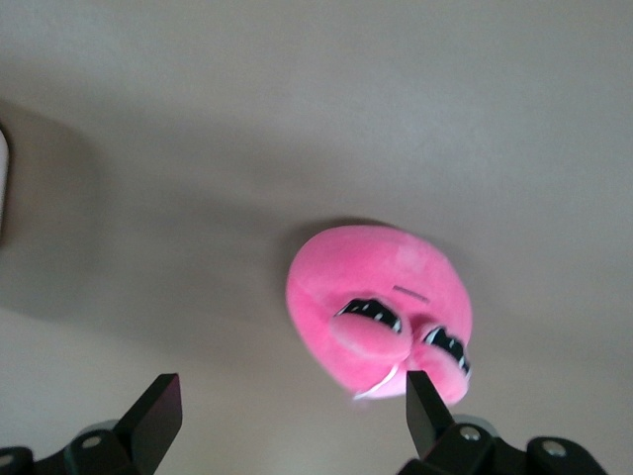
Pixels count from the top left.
- toy in view: Yes.
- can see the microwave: No.
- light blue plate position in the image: Not in view.
- depth reading for the spot at (56, 211): 452 mm.
- the spot at (135, 456) distance to camera: 114 mm.
